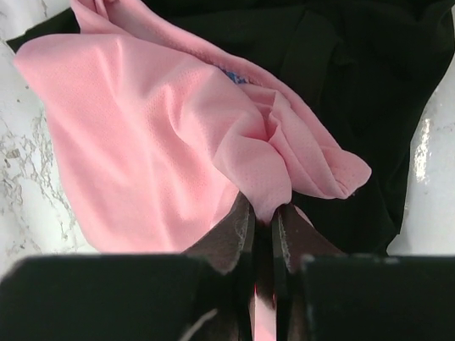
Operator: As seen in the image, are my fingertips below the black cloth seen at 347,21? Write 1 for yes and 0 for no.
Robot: 1.
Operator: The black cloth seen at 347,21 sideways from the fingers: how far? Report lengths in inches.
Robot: Right 1.7 in.
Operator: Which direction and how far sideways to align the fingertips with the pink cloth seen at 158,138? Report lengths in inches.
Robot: Left 2.2 in.
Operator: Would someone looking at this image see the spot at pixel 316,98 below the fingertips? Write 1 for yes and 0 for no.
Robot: 0.
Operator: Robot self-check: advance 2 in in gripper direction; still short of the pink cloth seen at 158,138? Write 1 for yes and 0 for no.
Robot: 0
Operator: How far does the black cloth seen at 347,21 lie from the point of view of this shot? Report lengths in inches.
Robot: ~6.7 in.
